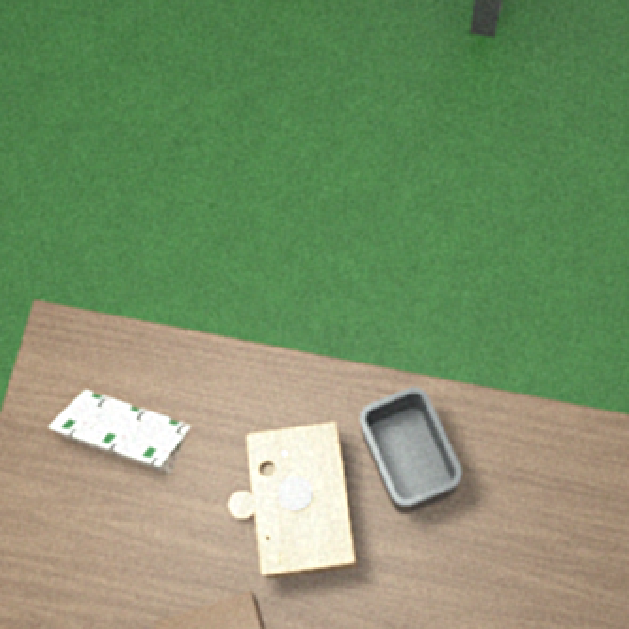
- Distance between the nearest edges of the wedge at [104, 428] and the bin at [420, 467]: 0.214 m
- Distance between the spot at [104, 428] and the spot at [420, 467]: 0.384 m
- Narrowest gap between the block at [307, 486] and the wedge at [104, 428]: 0.087 m
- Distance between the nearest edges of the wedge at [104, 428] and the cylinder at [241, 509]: 0.086 m
